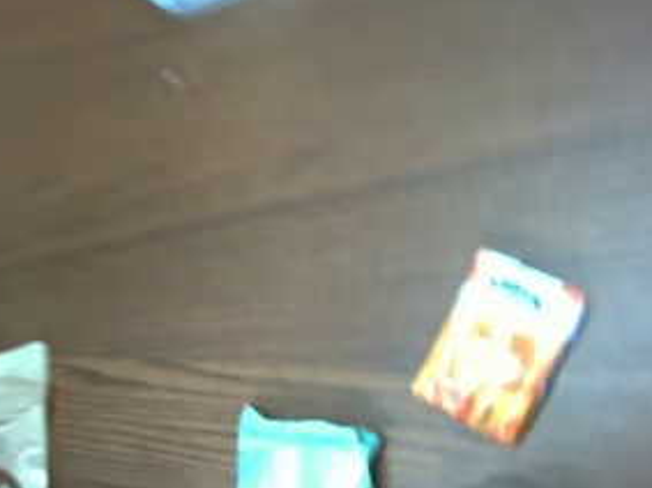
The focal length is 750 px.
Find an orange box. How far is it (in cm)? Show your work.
Pixel: (512, 323)
Edges: (463, 422), (539, 269)
Size in pixels = √((539 - 463)² + (422 - 269)²) = 171 px
Actual size ≈ 7.6 cm
Distance = focal length × actual size / size in pixels = 750 × 7.6 / 171 = 33.3 cm
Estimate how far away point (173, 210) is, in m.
0.45
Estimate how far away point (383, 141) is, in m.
0.40
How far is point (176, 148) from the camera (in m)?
0.45
